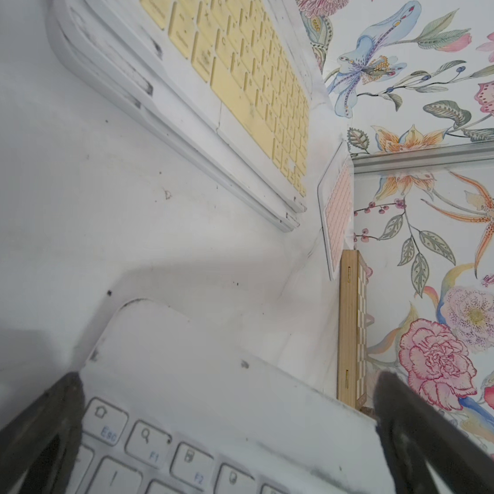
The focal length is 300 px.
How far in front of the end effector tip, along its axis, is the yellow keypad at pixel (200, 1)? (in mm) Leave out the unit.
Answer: 114
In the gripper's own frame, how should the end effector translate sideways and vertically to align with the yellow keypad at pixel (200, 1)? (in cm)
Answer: 1.5 to the left, 11.3 up
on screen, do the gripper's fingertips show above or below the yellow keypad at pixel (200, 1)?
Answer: below
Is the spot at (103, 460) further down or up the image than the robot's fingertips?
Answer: down
